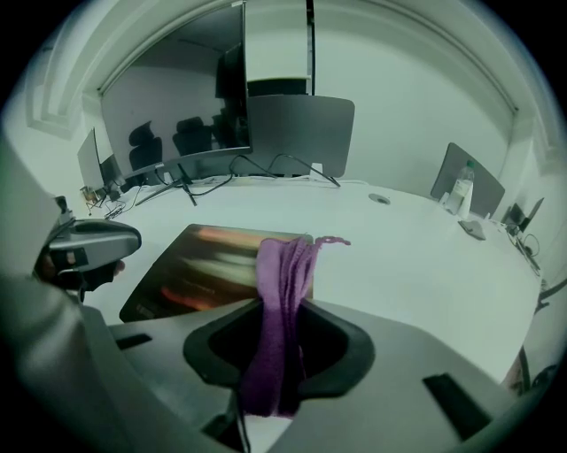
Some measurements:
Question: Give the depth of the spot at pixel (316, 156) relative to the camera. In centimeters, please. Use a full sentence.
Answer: From the viewpoint of this photo, the spot at pixel (316, 156) is 36.8 centimeters away.

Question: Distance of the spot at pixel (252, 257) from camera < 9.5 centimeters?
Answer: no

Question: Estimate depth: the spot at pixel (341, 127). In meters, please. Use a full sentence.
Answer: The spot at pixel (341, 127) sits 0.304 meters from the camera.

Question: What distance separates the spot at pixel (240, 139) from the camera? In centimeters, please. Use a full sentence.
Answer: The depth of the spot at pixel (240, 139) is 24.6 centimeters.

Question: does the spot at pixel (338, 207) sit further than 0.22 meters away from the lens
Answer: yes

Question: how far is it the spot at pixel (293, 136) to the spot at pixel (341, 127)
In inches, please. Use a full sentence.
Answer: The straight-line distance between the spot at pixel (293, 136) and the spot at pixel (341, 127) is 5.5 inches.

